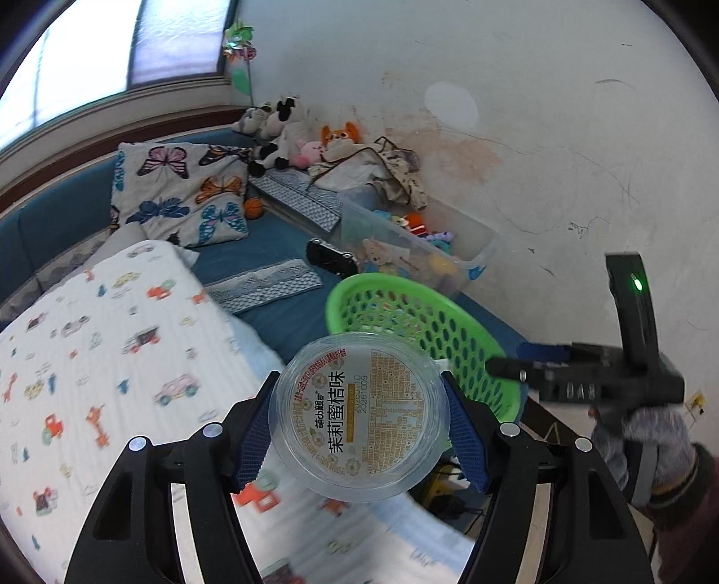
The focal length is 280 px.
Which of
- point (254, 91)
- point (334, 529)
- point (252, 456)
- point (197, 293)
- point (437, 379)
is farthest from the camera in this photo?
point (254, 91)

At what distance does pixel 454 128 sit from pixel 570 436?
1.281 m

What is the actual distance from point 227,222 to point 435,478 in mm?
1009

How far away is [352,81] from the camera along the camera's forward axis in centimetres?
81.7

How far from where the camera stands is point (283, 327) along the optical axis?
0.685 meters

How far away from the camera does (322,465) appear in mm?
93

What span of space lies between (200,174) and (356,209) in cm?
66.7

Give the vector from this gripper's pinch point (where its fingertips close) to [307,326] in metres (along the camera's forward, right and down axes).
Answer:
(0.568, -0.130, 0.019)

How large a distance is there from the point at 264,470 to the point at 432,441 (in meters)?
0.161

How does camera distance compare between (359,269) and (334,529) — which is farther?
(359,269)

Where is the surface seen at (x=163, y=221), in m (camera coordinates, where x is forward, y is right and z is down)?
(0.775, -0.693, -0.301)

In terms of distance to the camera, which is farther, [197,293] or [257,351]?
[197,293]

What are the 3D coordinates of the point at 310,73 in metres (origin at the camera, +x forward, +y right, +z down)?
(0.895, -0.214, -1.039)

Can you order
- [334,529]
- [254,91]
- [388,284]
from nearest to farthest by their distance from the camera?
[334,529], [388,284], [254,91]

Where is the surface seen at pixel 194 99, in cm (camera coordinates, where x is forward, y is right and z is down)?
(115.2, -104.2, -131.2)

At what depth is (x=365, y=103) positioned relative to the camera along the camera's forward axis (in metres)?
0.843

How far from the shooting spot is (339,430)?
0.325ft

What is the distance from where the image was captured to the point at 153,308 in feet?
0.928

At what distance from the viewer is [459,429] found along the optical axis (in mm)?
86

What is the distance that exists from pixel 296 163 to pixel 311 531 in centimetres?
114.1

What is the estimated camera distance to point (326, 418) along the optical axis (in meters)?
0.100

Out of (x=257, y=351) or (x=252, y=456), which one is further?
(x=257, y=351)

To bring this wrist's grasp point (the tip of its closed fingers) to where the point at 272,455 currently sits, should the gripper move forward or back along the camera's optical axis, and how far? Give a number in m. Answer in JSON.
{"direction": "forward", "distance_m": 0.072}

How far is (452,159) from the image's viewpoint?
760mm

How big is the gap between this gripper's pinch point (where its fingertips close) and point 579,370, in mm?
142

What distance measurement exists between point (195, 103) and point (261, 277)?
1.469 m

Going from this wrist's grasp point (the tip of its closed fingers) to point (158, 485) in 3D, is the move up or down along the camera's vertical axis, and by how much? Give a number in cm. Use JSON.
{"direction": "down", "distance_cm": 1.6}
